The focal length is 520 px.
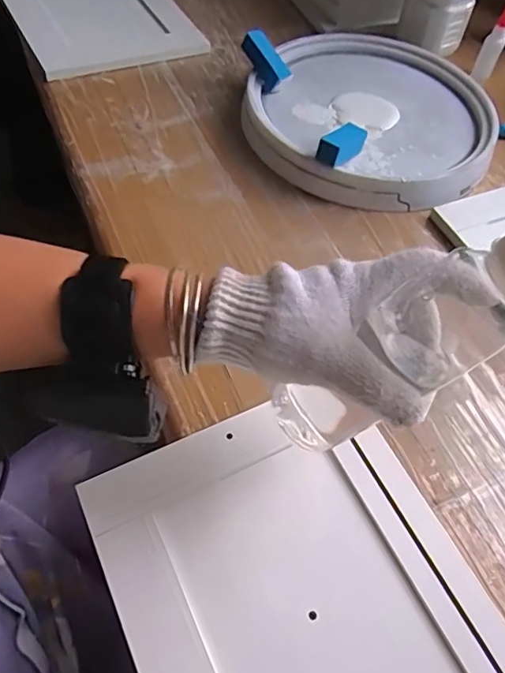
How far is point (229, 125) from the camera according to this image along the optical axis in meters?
0.622

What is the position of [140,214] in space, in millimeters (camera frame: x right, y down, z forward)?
(-115, -126, 545)

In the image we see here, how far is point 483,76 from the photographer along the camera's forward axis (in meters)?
0.745

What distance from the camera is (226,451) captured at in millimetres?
385

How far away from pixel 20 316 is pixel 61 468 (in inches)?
9.05

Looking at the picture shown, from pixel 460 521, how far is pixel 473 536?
1.3 cm

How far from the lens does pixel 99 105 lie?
62.7cm

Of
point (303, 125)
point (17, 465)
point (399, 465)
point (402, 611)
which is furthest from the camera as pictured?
point (303, 125)

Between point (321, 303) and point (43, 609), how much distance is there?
1.174ft

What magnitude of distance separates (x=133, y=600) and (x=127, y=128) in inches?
19.57

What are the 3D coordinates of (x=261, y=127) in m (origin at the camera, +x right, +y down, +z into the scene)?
(0.010, -0.228, 0.572)

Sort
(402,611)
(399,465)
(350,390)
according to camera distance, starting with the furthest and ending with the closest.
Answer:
(399,465) → (402,611) → (350,390)

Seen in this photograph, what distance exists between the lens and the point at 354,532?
1.243ft

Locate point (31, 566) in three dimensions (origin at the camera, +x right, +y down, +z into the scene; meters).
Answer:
(-0.179, 0.187, 0.425)

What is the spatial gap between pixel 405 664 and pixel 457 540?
0.091 m

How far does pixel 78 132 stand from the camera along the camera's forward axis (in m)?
0.599

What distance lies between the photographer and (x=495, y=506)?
0.386 metres

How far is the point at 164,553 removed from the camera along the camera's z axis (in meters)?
0.367

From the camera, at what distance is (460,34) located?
0.738 meters

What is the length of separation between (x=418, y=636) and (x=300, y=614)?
81mm

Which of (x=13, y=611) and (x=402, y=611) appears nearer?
(x=402, y=611)

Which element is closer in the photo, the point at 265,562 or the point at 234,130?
the point at 265,562

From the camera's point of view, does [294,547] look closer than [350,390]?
No
